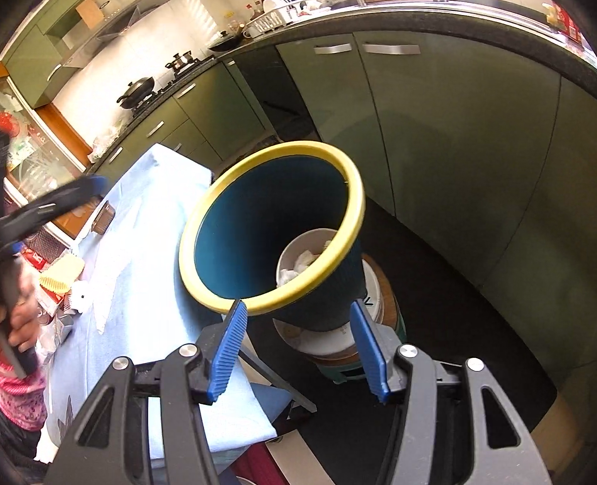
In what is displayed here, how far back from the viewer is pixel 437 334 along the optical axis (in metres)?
0.62

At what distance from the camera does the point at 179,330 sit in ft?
0.72

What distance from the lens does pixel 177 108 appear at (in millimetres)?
1242

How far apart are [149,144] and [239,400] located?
5.501ft

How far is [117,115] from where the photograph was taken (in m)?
1.32

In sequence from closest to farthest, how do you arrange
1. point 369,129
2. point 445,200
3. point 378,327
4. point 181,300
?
point 378,327 → point 181,300 → point 445,200 → point 369,129

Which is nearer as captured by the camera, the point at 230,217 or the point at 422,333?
the point at 230,217

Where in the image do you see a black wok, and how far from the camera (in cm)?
(135, 94), 112.2 cm

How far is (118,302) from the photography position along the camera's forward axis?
8.27 inches

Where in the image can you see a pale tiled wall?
(103,71)

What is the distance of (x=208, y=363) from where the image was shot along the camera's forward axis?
0.07 m

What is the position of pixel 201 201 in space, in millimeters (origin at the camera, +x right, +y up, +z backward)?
(-141, 60, -320)

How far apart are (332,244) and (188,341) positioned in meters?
0.18

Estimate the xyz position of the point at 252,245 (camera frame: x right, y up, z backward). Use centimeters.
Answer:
(-7.5, -0.4, -38.1)

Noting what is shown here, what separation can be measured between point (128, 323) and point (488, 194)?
0.60 m

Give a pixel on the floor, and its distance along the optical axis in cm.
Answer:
[435,302], 68.1 cm

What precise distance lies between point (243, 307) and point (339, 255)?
0.10 metres

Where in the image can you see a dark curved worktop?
(473,30)

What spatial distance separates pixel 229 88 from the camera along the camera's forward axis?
4.345 ft

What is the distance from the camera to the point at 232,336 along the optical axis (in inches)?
3.71

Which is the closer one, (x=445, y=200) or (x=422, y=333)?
(x=445, y=200)
